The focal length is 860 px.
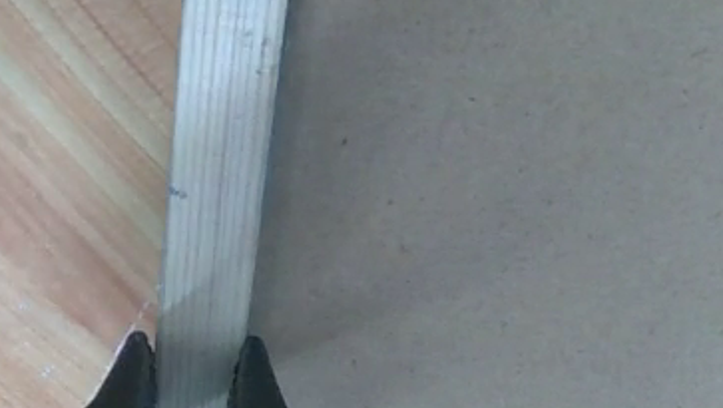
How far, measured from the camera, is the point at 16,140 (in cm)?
13.8

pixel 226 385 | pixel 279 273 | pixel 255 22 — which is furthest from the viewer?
pixel 279 273

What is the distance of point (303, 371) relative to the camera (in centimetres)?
16.7

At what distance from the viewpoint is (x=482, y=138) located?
153mm

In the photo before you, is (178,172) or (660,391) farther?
(660,391)

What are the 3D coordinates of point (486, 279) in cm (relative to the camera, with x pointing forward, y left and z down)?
(16.5, -2.3, 1.4)

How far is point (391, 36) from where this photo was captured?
0.471 feet

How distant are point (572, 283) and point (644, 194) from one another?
0.068 feet

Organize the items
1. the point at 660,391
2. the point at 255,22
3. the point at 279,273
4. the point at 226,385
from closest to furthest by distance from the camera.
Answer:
the point at 226,385
the point at 255,22
the point at 279,273
the point at 660,391

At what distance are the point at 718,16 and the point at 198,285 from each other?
0.317 ft

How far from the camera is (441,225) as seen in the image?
0.159 metres

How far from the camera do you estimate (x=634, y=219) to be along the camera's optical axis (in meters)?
0.163

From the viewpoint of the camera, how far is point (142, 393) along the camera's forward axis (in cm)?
11.1

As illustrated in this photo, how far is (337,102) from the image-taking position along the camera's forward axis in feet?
0.481

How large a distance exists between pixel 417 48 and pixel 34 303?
8.1 cm

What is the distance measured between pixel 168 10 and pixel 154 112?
0.055ft

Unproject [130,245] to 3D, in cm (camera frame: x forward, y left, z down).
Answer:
(14.9, 4.1, 0.7)

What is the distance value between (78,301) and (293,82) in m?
0.056

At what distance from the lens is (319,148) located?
5.89 inches

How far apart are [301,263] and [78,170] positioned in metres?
0.044

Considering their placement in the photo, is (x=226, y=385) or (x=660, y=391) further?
(x=660, y=391)

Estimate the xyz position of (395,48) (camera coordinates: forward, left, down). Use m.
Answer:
(0.144, -0.005, -0.025)

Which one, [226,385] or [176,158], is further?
[176,158]
